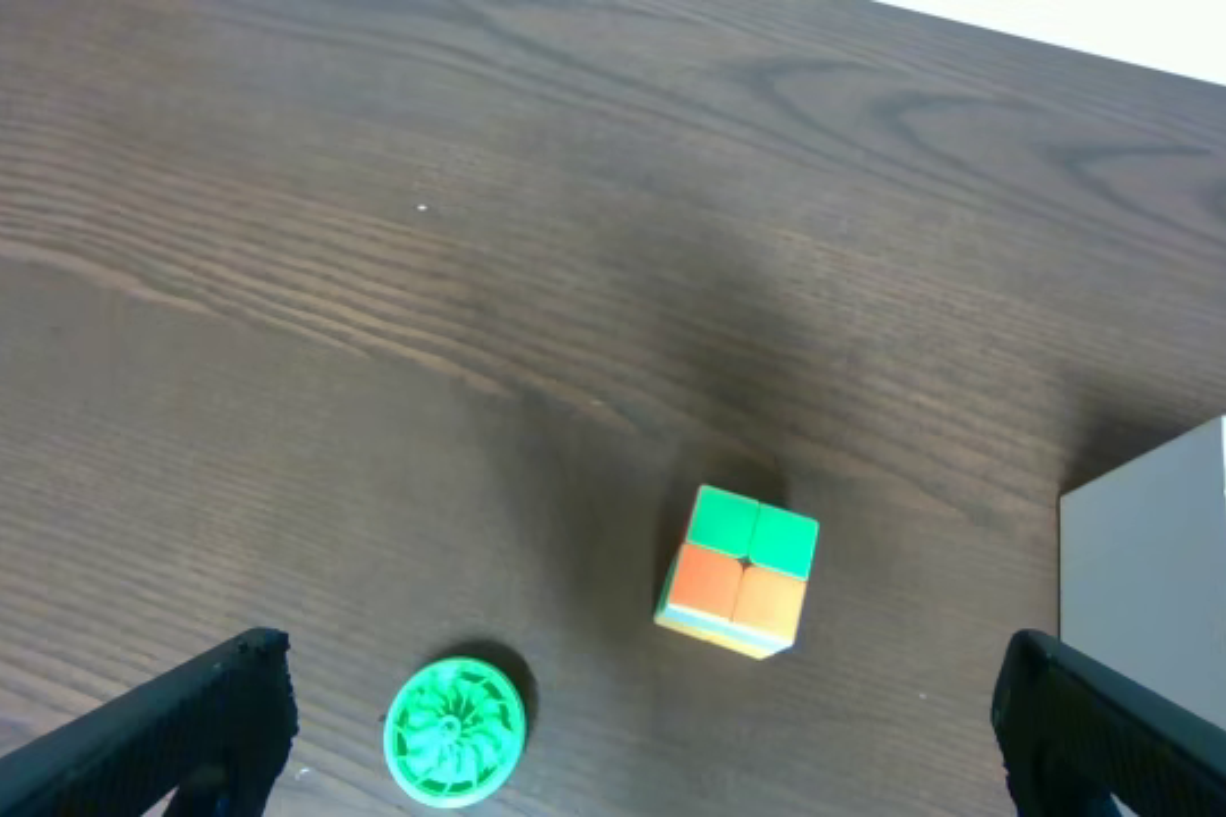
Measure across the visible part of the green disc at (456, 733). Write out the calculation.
Actual size: about 5.2 cm
Edge pixels: (384, 733), (525, 733)
Size in the image = 525 - 384 = 141 px
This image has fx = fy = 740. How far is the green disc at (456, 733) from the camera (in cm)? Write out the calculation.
Distance = focal length * actual size / size in the image = 740 * 5.2 / 141 = 27.3 cm
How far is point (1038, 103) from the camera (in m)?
0.46
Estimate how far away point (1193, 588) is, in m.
0.25
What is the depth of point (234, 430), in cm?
33.8
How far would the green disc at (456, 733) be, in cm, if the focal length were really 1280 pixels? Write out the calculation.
Distance = focal length * actual size / size in the image = 1280 * 5.2 / 141 = 47.2 cm
